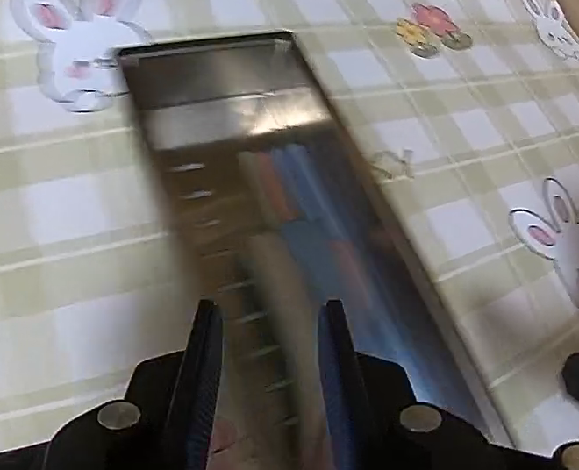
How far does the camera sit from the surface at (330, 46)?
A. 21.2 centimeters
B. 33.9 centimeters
B
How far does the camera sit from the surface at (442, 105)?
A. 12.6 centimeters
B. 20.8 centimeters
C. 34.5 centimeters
C
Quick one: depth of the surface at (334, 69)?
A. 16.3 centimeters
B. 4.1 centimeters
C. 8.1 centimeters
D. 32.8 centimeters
D
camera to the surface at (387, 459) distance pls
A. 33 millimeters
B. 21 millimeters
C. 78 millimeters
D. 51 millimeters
C
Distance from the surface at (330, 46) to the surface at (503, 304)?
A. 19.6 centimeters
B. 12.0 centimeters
A
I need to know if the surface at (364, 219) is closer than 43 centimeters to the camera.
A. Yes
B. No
A
